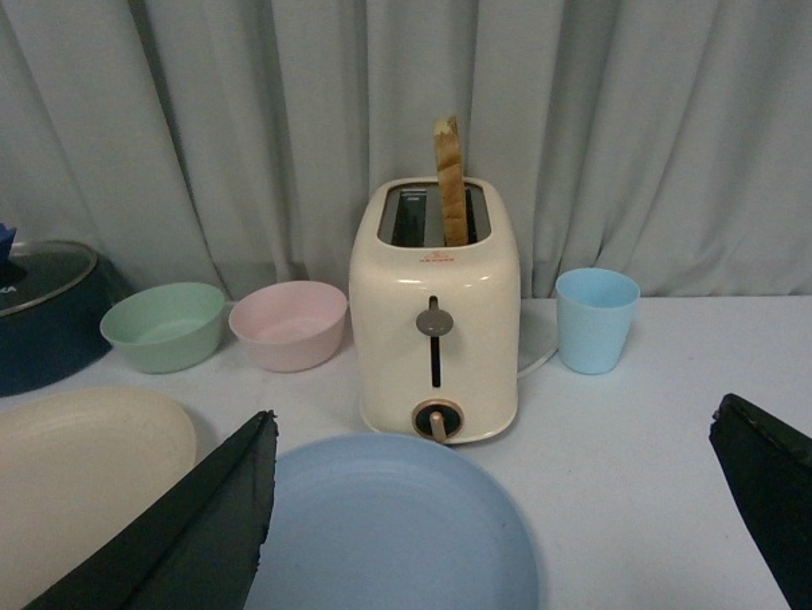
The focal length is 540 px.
> Could you tell me the side and height adjustment to line the gripper up with the blue plate located at [389, 521]?
A) left by 3.7 cm, up by 25.2 cm
B) right by 3.7 cm, down by 25.2 cm
C) right by 3.7 cm, up by 25.2 cm
D) left by 3.7 cm, down by 25.2 cm
D
> Relative to where the hand is now, is the light blue cup located at [600, 335] left or right?
A) right
B) left
A
> What's the approach-axis offset to the blue plate located at [389, 521] from the fingertips?
A) 5.2 cm
B) 16.5 cm
C) 9.3 cm
B
